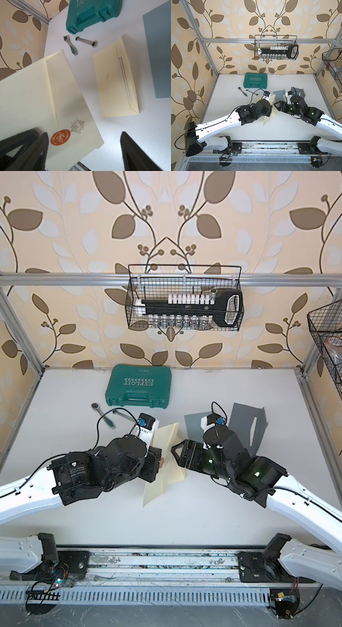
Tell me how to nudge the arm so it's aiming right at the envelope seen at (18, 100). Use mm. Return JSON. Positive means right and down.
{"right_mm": -76, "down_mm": -22}

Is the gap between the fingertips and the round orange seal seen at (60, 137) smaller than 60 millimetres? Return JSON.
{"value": false}

